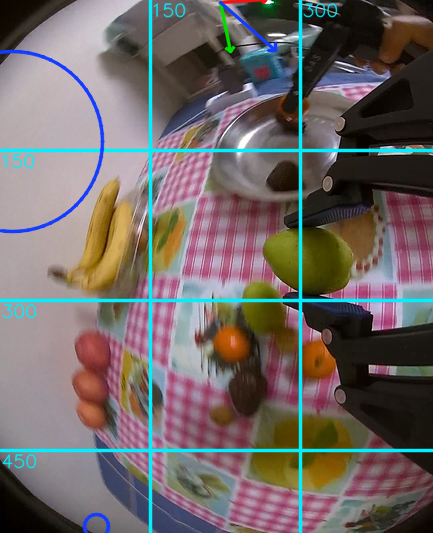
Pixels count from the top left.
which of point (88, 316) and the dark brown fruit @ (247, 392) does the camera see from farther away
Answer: point (88, 316)
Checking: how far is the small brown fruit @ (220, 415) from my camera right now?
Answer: ~0.165 m
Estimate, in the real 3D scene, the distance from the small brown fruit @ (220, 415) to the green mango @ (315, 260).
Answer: ~0.179 m
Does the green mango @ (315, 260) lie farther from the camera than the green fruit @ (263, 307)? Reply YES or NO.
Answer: NO
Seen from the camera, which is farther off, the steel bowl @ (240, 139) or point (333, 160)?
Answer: the steel bowl @ (240, 139)
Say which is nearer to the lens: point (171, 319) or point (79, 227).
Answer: point (171, 319)
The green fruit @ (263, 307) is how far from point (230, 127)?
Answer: ~0.282 m
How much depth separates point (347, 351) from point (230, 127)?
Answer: ~0.220 m
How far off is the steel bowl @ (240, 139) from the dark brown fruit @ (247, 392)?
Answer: ~0.340 m
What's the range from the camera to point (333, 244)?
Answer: ~0.096 m
